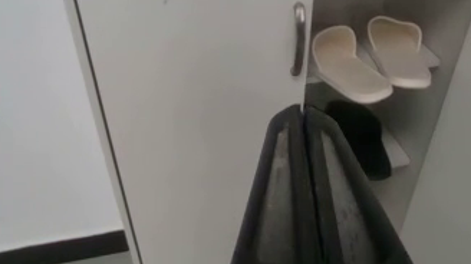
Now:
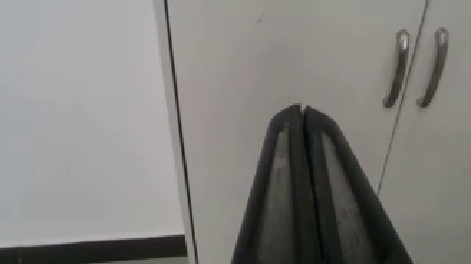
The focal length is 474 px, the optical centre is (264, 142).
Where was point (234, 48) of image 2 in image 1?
[145, 29]
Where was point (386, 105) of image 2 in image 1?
[294, 74]
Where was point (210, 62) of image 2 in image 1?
[123, 44]
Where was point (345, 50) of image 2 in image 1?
[249, 25]
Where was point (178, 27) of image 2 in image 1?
[89, 12]
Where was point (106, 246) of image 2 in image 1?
[50, 248]
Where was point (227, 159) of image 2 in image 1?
[152, 138]
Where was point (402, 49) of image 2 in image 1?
[300, 21]
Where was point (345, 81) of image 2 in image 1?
[253, 54]
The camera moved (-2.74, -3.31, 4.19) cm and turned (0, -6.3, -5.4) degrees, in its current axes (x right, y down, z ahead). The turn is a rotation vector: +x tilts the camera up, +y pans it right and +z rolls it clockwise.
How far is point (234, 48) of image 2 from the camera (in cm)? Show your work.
Same point in image 1: (145, 29)
Lens distortion: small
Corrected for the turn = (145, 29) rotated by (0, 6.3, 5.4) degrees = (210, 23)
Shift in y = 23 - 48 = -25 px
Pixels from centre = 23 - 142 = -119 px
Depth = (focal length * move down - pixels from centre * move ahead) / shift = (474 * (-3.31) - (-119) * 4.19) / (-25) = (-1568.94 - (-498.61)) / (-25) = -1070.33 / (-25) = 42.8 cm
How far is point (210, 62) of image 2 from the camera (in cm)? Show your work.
Same point in image 1: (123, 44)
Lens distortion: small
Corrected for the turn = (123, 44) rotated by (0, 6.3, 5.4) degrees = (188, 36)
Shift in y = 36 - 62 = -26 px
Pixels from centre = 36 - 142 = -106 px
Depth = (focal length * move down - pixels from centre * move ahead) / shift = (474 * (-3.31) - (-106) * 4.19) / (-26) = (-1568.94 - (-444.14)) / (-26) = -1124.8 / (-26) = 43.3 cm
